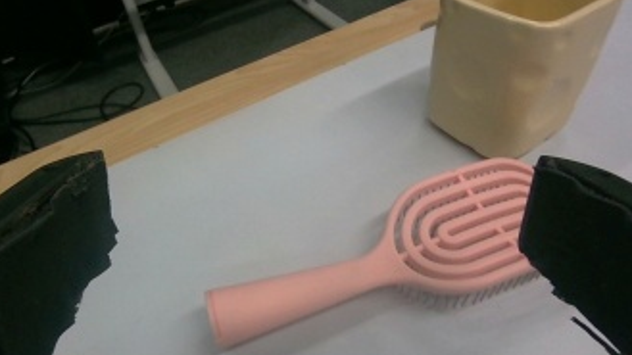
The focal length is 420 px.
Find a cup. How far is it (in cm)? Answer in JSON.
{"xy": [521, 58], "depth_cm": 24.1}
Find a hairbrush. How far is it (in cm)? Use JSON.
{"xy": [446, 235], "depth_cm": 23.0}
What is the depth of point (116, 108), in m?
1.526
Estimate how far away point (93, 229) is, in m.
0.079
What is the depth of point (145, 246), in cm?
28.8
